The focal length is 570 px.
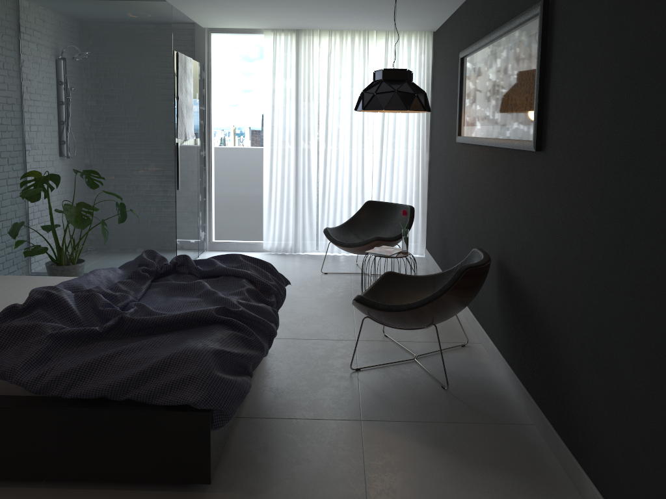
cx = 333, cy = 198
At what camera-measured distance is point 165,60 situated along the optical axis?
519cm

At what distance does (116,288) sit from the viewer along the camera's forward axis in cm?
313

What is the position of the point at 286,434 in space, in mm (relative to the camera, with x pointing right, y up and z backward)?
(-218, -1108, -2693)

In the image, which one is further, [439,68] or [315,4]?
[439,68]

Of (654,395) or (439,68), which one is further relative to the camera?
(439,68)

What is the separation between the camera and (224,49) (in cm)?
640

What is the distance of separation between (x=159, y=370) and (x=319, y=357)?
1489mm

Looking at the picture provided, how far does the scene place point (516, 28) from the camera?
10.6ft

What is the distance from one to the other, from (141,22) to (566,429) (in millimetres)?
4609

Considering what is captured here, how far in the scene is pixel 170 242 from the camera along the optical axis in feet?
17.7

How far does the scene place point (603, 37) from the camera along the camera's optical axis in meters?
2.18

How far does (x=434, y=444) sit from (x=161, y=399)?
1246mm

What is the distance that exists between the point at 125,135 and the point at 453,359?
3.52 metres

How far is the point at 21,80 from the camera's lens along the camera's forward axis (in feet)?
17.1

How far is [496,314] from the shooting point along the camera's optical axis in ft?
11.7

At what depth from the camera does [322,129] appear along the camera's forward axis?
21.0ft

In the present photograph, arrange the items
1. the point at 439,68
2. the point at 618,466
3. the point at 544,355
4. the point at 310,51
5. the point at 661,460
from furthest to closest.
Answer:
the point at 310,51
the point at 439,68
the point at 544,355
the point at 618,466
the point at 661,460

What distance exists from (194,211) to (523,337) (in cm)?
395

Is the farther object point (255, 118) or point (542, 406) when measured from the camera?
point (255, 118)

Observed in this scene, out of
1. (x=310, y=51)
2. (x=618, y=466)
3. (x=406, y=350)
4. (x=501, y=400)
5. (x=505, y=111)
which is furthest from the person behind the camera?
(x=310, y=51)

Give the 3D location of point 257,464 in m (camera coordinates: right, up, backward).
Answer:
(-0.32, -1.14, -2.45)

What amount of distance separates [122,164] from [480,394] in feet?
12.4

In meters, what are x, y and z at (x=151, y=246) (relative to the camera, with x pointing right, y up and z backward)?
(-1.71, -0.45, -5.40)
